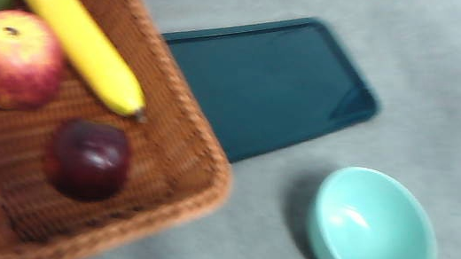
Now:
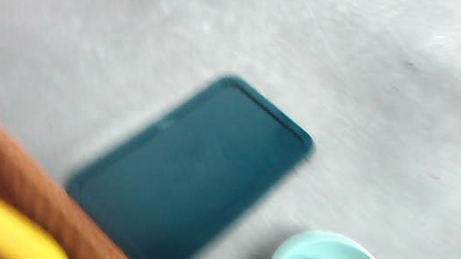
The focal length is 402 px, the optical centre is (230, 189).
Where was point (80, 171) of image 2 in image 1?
[161, 36]
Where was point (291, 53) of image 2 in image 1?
[376, 29]
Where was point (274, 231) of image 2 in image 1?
[324, 168]
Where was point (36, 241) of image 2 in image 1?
[117, 61]
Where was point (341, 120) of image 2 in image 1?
[407, 102]
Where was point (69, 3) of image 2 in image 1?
out of view
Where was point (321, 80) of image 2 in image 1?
[397, 62]
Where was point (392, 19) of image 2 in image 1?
out of view
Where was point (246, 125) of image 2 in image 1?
[322, 67]
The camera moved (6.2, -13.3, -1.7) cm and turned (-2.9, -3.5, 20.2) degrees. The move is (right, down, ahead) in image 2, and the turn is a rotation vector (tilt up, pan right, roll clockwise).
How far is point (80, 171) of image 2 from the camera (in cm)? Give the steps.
Same point in image 1: (161, 36)
Lens distortion: small
Corrected for the turn = (161, 36) rotated by (2.9, 3.5, -20.2) degrees = (132, 44)
Shift in y = 44 − 171 = -127 px
Pixels from centre = 44 − 189 = -145 px
Depth = (focal length × move down − pixels from centre × move ahead) ÷ shift = (402 × (-13.3) − (-145) × (-1.7)) ÷ (-127) = (-5346.6 − 246.5) ÷ (-127) = -5593.1 ÷ (-127) = 44.0 cm
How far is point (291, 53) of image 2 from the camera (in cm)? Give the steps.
Same point in image 1: (376, 29)
Lens distortion: small
Corrected for the turn = (376, 29) rotated by (2.9, 3.5, -20.2) degrees = (336, -45)
Shift in y = -45 − 53 = -98 px
Pixels from centre = -45 − 189 = -234 px
Depth = (focal length × move down − pixels from centre × move ahead) ÷ shift = (402 × (-13.3) − (-234) × (-1.7)) ÷ (-98) = (-5346.6 − 397.8) ÷ (-98) = -5744.4 ÷ (-98) = 58.6 cm
